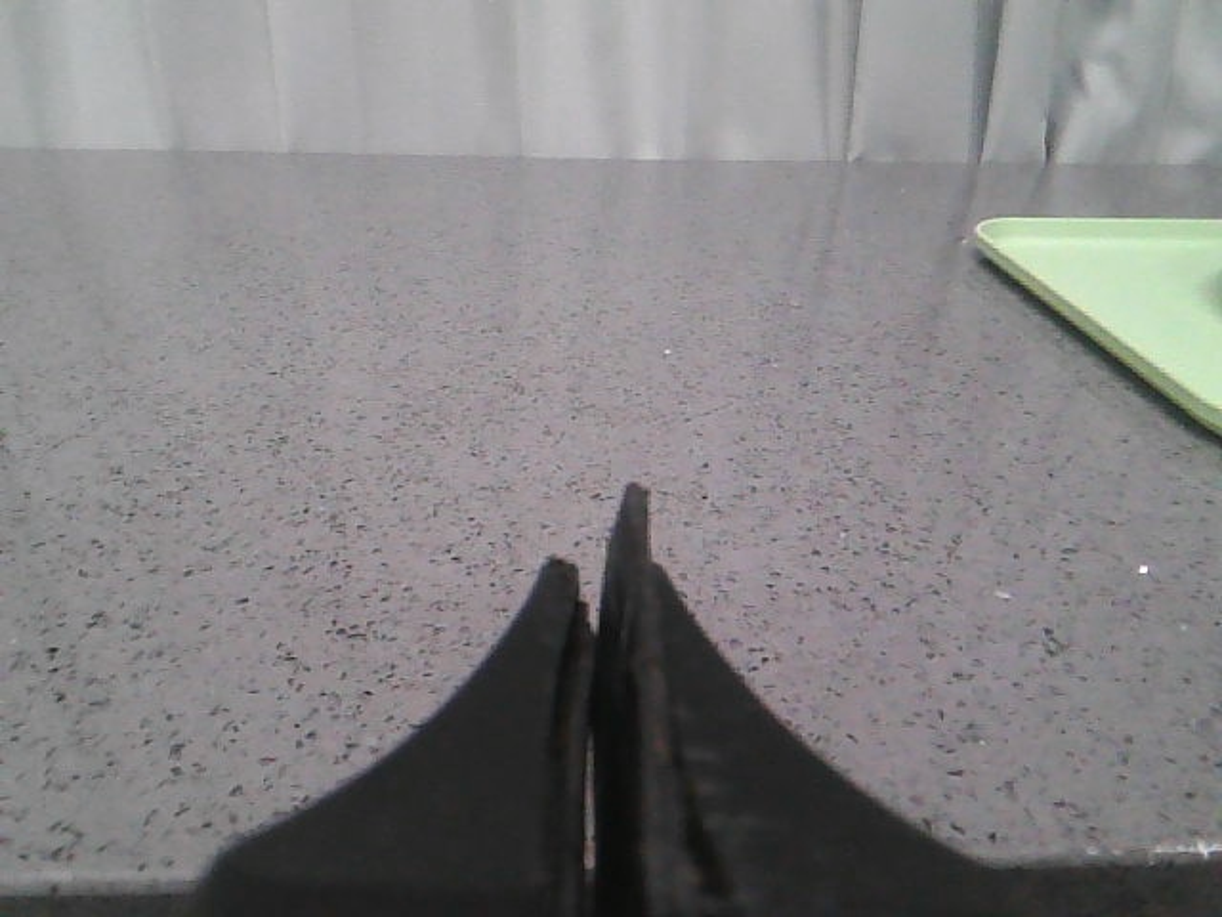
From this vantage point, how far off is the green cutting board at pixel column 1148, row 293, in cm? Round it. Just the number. 46
